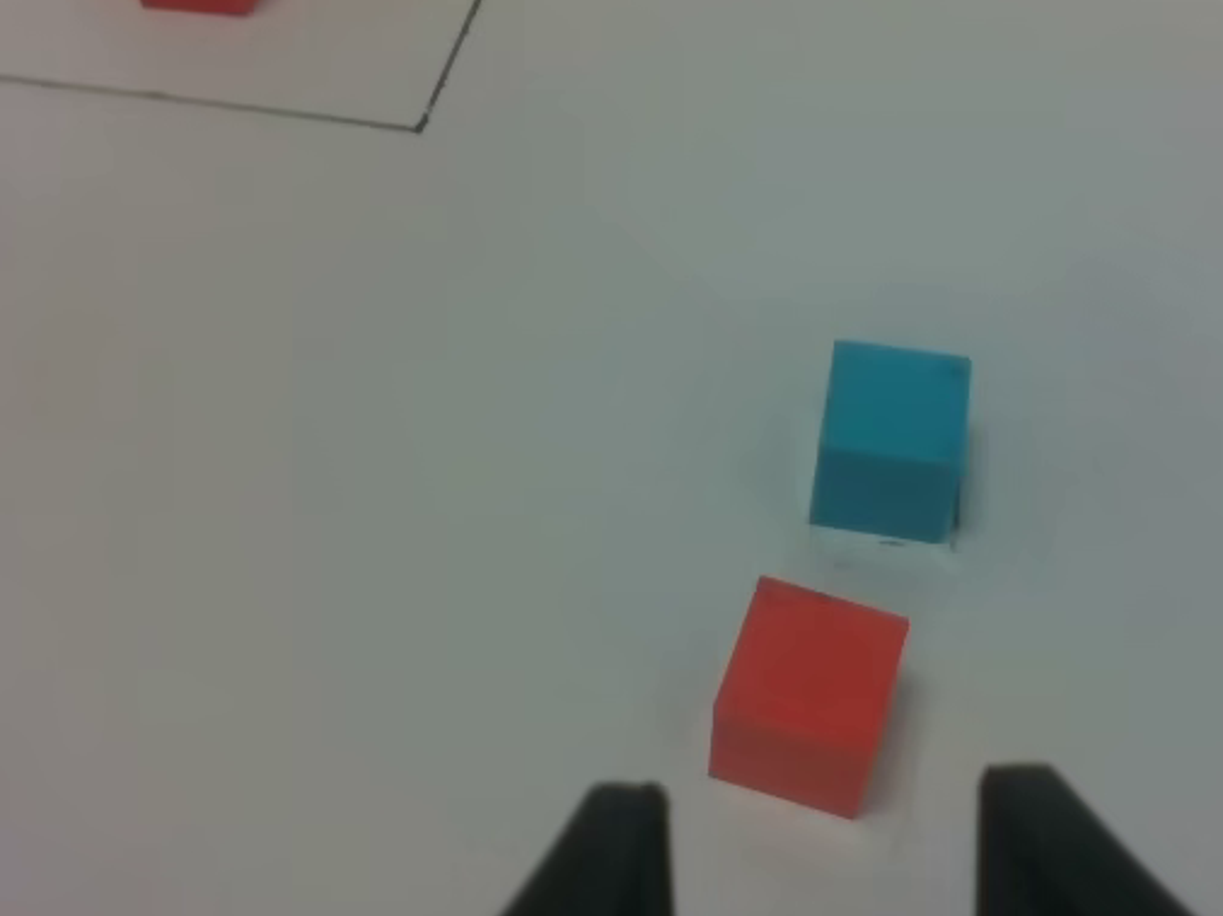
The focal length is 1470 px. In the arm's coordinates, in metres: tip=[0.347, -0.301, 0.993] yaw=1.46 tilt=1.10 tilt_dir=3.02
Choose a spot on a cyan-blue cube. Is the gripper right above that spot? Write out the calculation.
Cyan-blue cube: pixel (888, 438)
Where the gripper would land: below the image
Offset right in the image ≈ 0.046 m
Offset up in the image ≈ 0.217 m
Image right, in the arm's axes = (cos(yaw), sin(yaw)) = (cos(1.46), sin(1.46)) = (0.111, 0.994)
Image up, in the arm's axes = (-sin(yaw), cos(yaw)) = (-0.994, 0.111)
Move = offset right · image right + offset up · image up = 0.046 · (0.111, 0.994) + 0.217 · (-0.994, 0.111) = (-0.211, 0.070) m
Goal = tip + move = (0.347, -0.301) + (-0.211, 0.070) = (0.136, -0.231) m
Distance to move = √((-0.211)² + 0.070²) = 0.222 m
Lined up (within 0.02 m)? 0.222 ≥ 0.02, so no
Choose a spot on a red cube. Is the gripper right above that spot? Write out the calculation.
Red cube: pixel (808, 694)
Where the gripper would land: below the image
Offset right in the image ≈ 0.022 m
Offset up in the image ≈ 0.138 m
Image right, in the arm's axes = (cos(yaw), sin(yaw)) = (cos(1.46), sin(1.46)) = (0.111, 0.994)
Image up, in the arm's axes = (-sin(yaw), cos(yaw)) = (-0.994, 0.111)
Move = offset right · image right + offset up · image up = 0.022 · (0.111, 0.994) + 0.138 · (-0.994, 0.111) = (-0.135, 0.037) m
Goal = tip + move = (0.347, -0.301) + (-0.135, 0.037) = (0.212, -0.264) m
Distance to move = √((-0.135)² + 0.037²) = 0.140 m
Lined up (within 0.02 m)? 0.140 ≥ 0.02, so no
